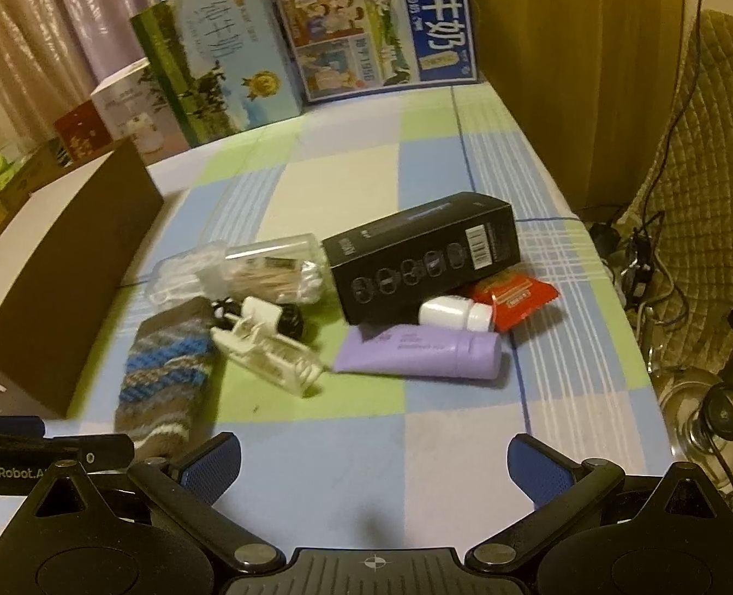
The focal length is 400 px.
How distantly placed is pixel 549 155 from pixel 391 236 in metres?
0.670

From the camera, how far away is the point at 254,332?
0.847ft

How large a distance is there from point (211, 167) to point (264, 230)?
224 mm

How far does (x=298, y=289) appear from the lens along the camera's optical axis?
11.43 inches

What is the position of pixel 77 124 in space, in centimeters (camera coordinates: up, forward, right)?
(32.7, 55.1, -51.6)

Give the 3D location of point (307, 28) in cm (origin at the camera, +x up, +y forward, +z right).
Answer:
(40.8, 51.4, -8.9)

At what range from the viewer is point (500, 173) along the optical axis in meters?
0.391

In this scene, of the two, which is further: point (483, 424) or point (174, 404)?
point (174, 404)

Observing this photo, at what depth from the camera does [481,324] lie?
9.81 inches

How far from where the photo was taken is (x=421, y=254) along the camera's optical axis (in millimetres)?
253

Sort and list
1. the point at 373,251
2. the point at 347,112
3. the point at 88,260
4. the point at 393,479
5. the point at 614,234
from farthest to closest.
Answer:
the point at 614,234, the point at 347,112, the point at 88,260, the point at 373,251, the point at 393,479

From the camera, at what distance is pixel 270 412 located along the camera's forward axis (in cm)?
26.4

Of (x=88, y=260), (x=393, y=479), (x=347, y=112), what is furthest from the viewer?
(x=347, y=112)

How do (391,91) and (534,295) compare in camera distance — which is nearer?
(534,295)

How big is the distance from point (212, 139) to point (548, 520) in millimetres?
694

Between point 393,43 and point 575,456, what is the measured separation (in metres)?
0.580

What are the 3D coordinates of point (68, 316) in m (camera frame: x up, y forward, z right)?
(-0.011, 0.326, -0.295)

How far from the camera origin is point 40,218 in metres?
0.475

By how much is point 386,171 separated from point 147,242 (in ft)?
0.991

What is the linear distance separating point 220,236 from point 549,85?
2.104ft

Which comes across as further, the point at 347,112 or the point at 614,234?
the point at 614,234

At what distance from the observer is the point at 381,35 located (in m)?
0.517

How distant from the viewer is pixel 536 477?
0.101 meters
